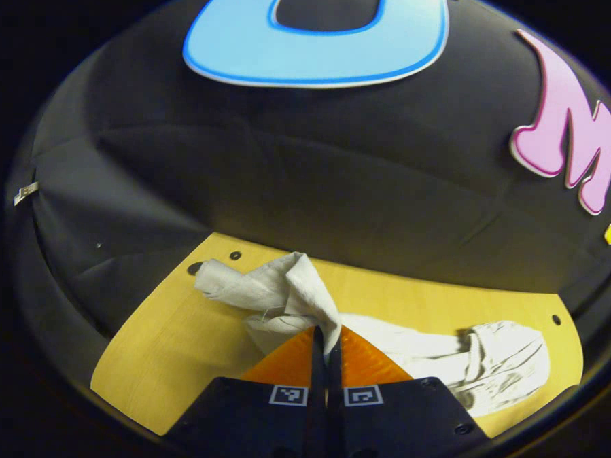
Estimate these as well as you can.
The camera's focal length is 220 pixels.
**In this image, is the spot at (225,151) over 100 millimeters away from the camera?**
Yes

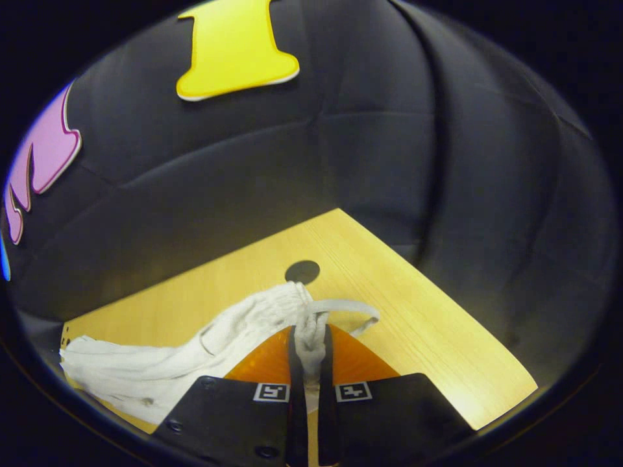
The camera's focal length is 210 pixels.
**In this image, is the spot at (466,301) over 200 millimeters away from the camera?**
Yes

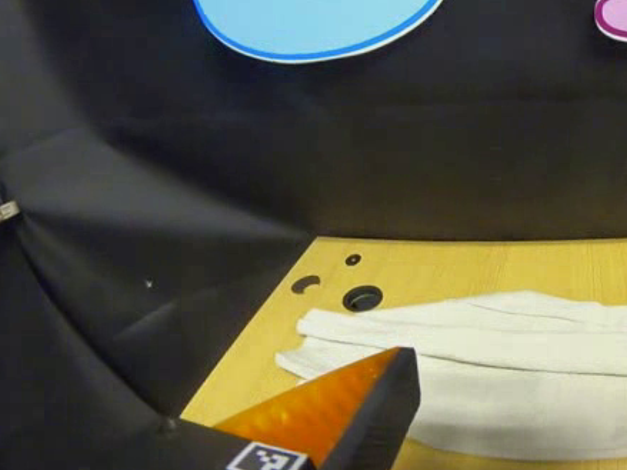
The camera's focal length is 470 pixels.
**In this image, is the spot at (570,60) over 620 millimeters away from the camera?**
No

